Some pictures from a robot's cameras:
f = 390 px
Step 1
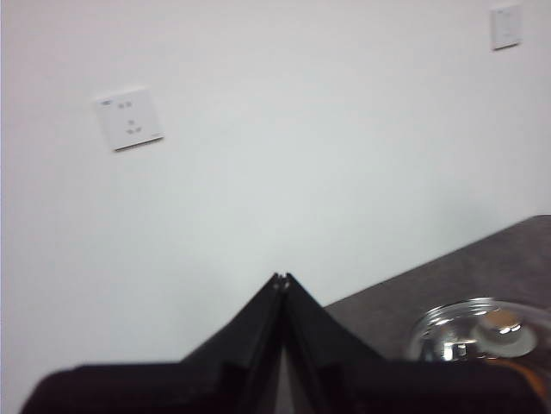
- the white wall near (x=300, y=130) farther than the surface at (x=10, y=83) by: 18.6 centimetres
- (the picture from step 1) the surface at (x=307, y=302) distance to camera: 10.7 centimetres
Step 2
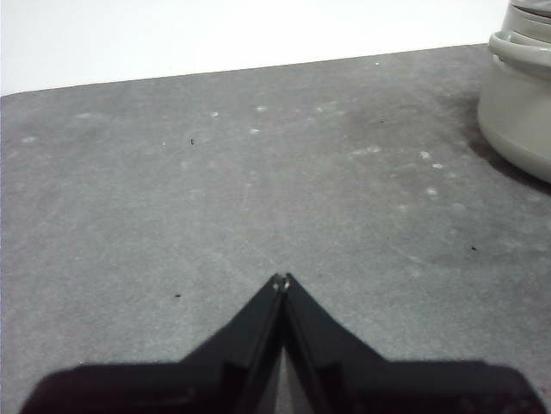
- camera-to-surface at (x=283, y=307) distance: 10.9 centimetres
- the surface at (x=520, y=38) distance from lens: 31.5 centimetres
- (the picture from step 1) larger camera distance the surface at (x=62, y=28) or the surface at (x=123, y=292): the surface at (x=123, y=292)
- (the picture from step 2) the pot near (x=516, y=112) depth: 33.2 centimetres
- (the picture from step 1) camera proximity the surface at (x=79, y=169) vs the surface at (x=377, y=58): the surface at (x=79, y=169)
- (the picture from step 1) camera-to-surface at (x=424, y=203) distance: 97.6 centimetres
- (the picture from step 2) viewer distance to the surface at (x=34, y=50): 63.4 centimetres
